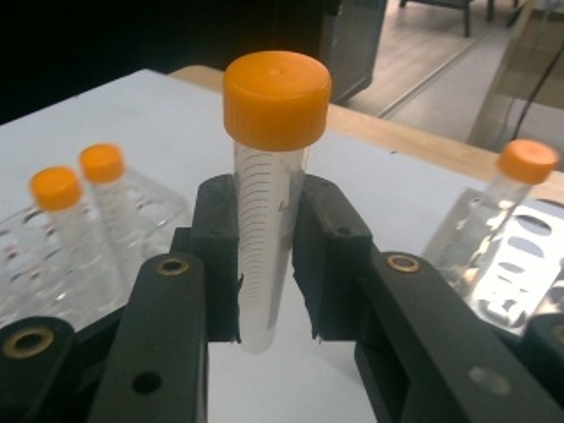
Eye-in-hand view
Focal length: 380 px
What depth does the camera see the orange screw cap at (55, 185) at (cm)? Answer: 16.8cm.
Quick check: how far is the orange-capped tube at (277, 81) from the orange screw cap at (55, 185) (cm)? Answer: 13.7cm.
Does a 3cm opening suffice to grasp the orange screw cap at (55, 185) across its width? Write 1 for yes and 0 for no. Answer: 1
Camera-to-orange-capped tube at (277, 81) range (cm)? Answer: 6.3cm.
